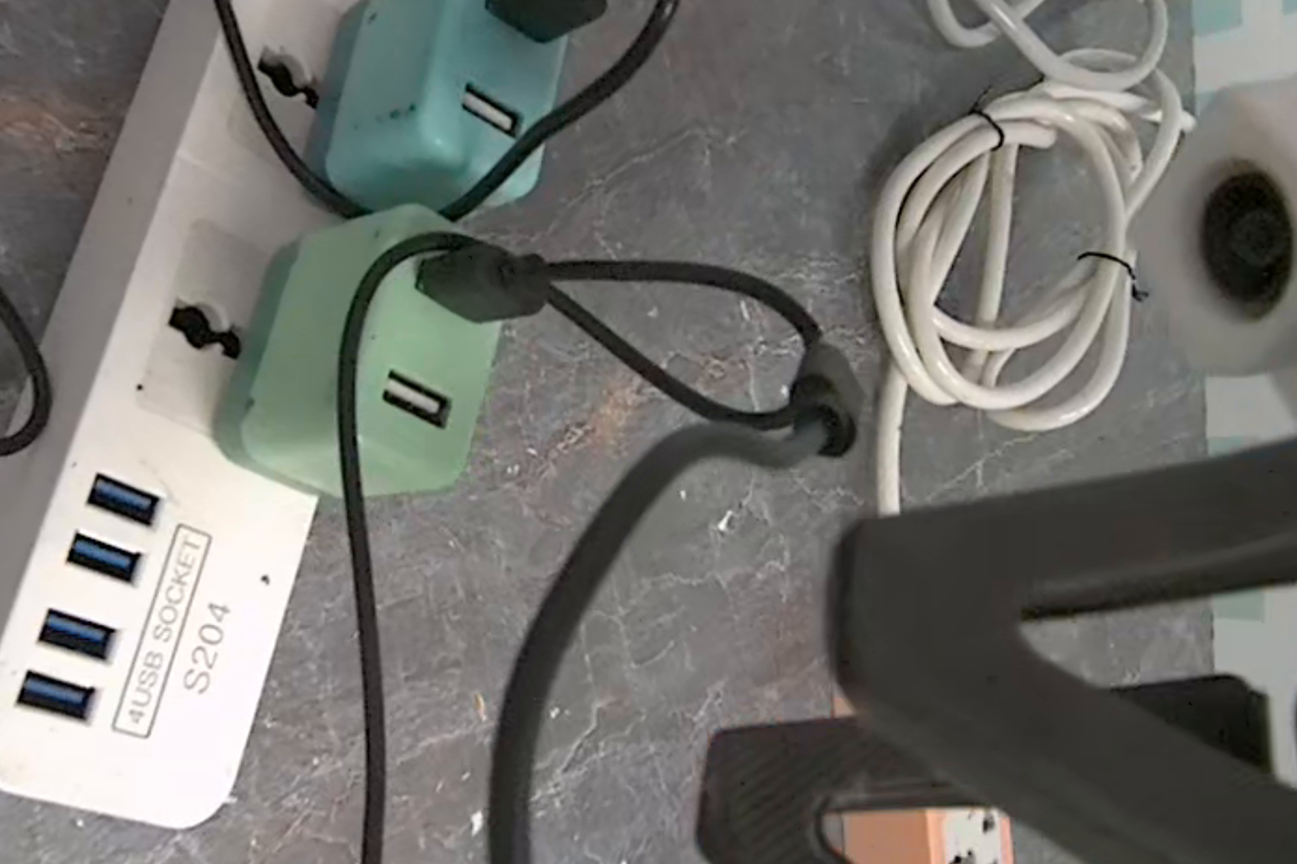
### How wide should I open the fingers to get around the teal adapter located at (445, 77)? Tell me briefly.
Just about 41 millimeters.

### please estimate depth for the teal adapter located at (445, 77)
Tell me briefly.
209 millimeters.

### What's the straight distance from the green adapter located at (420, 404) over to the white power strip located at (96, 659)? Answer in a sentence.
It comes to 68 millimeters.

